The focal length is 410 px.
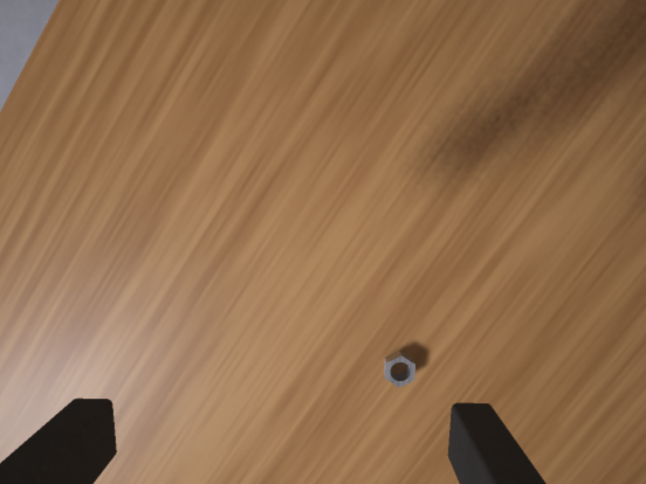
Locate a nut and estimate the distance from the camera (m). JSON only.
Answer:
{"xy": [399, 378], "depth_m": 0.182}

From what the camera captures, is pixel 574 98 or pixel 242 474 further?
pixel 242 474

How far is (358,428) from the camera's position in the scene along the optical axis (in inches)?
7.49

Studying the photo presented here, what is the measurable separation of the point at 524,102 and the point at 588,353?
0.11 meters

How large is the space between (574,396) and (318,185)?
15.0 centimetres

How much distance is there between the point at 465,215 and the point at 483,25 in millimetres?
77

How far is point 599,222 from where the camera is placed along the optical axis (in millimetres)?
173

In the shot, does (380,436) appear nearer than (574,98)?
No

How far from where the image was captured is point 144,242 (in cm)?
18.5

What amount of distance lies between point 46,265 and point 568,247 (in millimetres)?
232

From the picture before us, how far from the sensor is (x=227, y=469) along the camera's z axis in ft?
0.64

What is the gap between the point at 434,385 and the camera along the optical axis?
0.610ft

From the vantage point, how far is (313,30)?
171 millimetres

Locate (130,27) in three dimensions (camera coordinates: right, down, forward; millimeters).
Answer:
(-80, -89, 174)

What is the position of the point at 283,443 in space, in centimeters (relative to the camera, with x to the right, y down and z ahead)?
(-1.9, 9.6, 19.3)

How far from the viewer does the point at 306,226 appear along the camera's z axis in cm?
18.0

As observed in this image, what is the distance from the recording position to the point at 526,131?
17.1 cm
